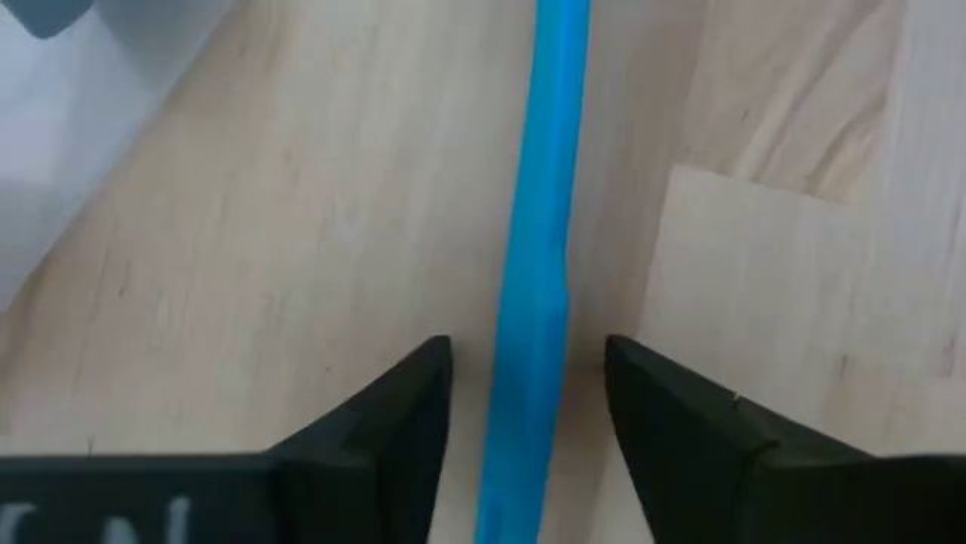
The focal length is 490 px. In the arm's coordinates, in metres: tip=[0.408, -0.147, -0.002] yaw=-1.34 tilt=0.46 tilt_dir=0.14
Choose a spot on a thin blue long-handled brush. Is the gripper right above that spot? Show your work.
Thin blue long-handled brush: pixel (538, 259)
Spot straight below the gripper: (531, 362)
Offset right in the image: about 0.000 m
Offset up in the image: about 0.022 m
Image right, in the arm's axes = (cos(yaw), sin(yaw)) = (cos(-1.34), sin(-1.34)) = (0.229, -0.973)
Image up, in the arm's axes = (-sin(yaw), cos(yaw)) = (0.973, 0.229)
Move = offset right * image right + offset up * image up = 0.000 * (0.229, -0.973) + 0.022 * (0.973, 0.229) = (0.021, 0.005) m
Target = tip + move = (0.408, -0.147) + (0.021, 0.005) = (0.429, -0.142) m
Length of the move = sqrt(0.021^2 + 0.005^2) = 0.022 m
Lined up (within 0.02 m)? 0.022 >= 0.02, so no
